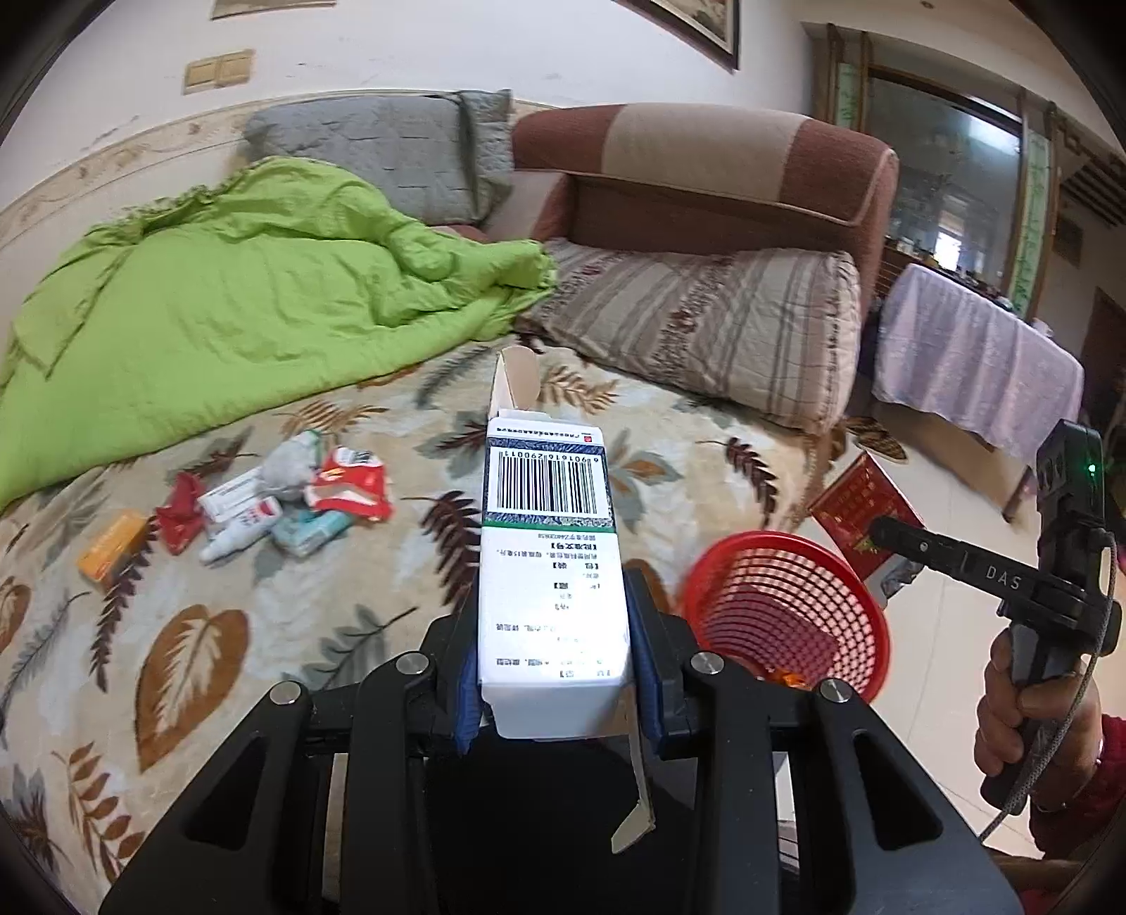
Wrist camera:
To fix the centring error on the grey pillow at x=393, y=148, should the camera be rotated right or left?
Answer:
left
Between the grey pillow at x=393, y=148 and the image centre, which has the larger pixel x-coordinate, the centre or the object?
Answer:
the centre
